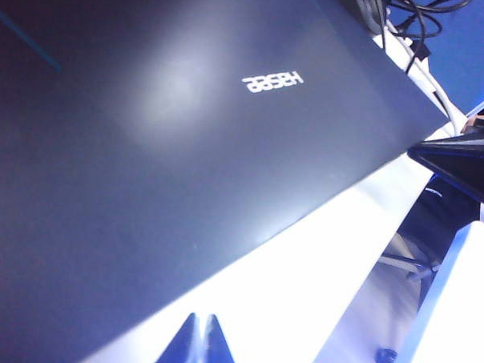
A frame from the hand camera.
If the mirrored white logo at (273, 82) were exchanged with the lid at (176, 155), would the mirrored white logo at (273, 82) have to travel leftward in the camera's view?
a) yes
b) no
a

Starting at the lid at (176, 155) in the picture, which horizontal direction leads away from the mirrored white logo at (273, 82), left or right?
a) left
b) right
a

